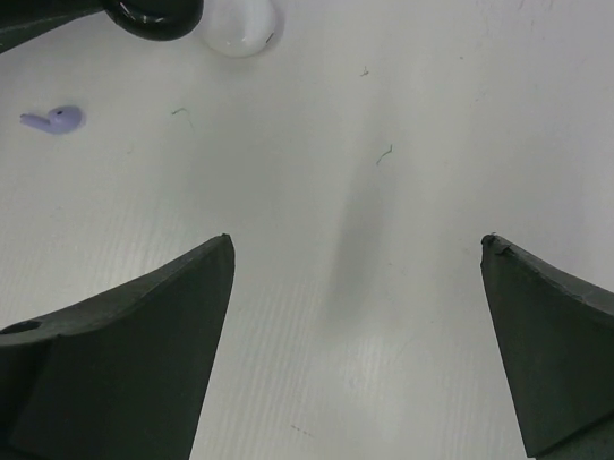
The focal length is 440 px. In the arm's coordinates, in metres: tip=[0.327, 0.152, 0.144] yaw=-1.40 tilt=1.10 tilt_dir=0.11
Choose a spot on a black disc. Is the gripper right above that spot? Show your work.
Black disc: pixel (154, 0)
Spot straight below the gripper: (333, 263)
Gap right in the image ≈ -0.096 m
Gap up in the image ≈ 0.125 m
Image right, in the arm's axes = (cos(yaw), sin(yaw)) = (cos(-1.40), sin(-1.40)) = (0.170, -0.985)
Image up, in the arm's axes = (-sin(yaw), cos(yaw)) = (0.985, 0.170)
Move = gap right × image right + gap up × image up = -0.096 × (0.170, -0.985) + 0.125 × (0.985, 0.170) = (0.107, 0.116) m
Target = tip + move = (0.327, 0.152) + (0.107, 0.116) = (0.434, 0.268) m
Length of the move = √(0.107² + 0.116²) = 0.158 m
Lined up (within 0.02 m)? 0.158 ≥ 0.02, so no
